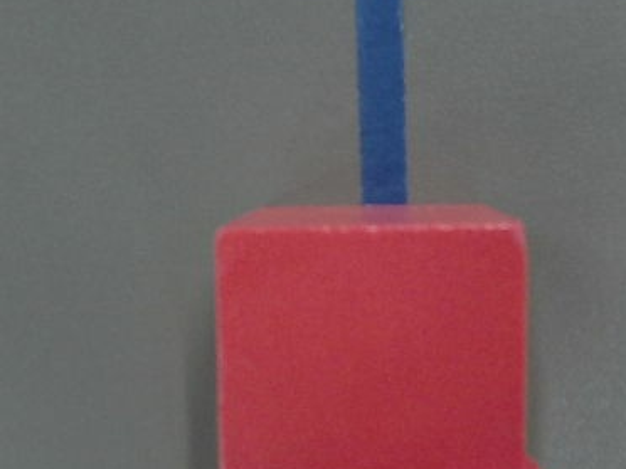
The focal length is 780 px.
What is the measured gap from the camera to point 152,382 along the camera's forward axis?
6.99 inches

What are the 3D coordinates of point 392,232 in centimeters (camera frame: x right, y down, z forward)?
(1.2, 0.0, 11.8)

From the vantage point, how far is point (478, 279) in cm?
11.8

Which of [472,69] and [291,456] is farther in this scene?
[472,69]

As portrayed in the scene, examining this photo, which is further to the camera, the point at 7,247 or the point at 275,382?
the point at 7,247

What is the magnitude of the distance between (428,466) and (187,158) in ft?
0.28

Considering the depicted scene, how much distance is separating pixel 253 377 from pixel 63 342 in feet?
0.24

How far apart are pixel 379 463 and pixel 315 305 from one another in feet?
0.09

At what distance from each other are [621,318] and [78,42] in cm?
13.3

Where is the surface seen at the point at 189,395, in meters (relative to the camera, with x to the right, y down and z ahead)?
(-0.028, 0.037, 0.177)

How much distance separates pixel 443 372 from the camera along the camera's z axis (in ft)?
0.39

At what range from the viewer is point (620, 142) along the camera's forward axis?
163 millimetres

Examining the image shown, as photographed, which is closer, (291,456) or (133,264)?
(291,456)

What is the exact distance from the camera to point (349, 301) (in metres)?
0.12

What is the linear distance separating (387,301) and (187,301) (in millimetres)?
68

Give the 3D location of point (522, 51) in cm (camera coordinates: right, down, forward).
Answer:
(4.4, -3.9, 16.3)

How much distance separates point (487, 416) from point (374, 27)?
8.6 centimetres

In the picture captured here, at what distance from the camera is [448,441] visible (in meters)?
0.12

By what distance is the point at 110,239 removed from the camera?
6.88 inches

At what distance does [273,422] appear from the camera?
0.401 feet

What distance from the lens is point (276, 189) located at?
0.17 metres
